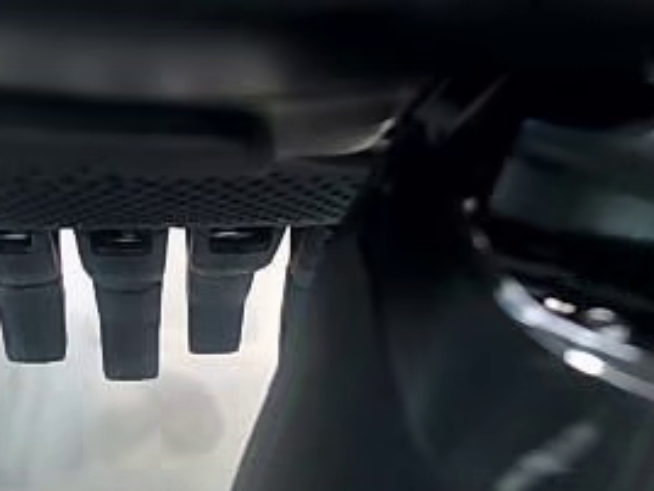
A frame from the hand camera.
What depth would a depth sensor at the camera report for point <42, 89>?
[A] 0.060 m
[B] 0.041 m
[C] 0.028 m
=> A
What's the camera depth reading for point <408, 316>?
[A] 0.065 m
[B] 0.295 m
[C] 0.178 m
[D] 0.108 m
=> A
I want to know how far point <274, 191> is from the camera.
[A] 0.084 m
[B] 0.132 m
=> A
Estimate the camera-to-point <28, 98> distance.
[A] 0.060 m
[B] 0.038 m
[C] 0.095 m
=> A
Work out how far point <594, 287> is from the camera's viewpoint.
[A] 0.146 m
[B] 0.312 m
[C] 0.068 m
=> C
